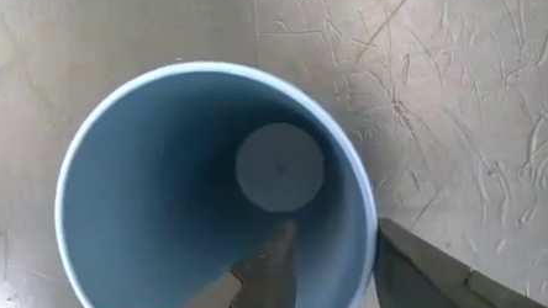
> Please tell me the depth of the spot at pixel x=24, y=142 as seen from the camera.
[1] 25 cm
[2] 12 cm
[1]
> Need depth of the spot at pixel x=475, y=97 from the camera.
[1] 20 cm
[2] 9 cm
[1]
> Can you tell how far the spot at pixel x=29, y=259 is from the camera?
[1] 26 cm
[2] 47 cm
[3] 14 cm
[1]
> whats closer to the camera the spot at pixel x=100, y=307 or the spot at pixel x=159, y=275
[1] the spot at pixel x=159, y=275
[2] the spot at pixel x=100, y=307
[2]
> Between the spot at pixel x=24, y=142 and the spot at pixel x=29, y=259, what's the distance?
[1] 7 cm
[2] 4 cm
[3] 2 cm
[1]
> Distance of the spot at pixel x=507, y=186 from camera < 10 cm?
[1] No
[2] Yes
[1]
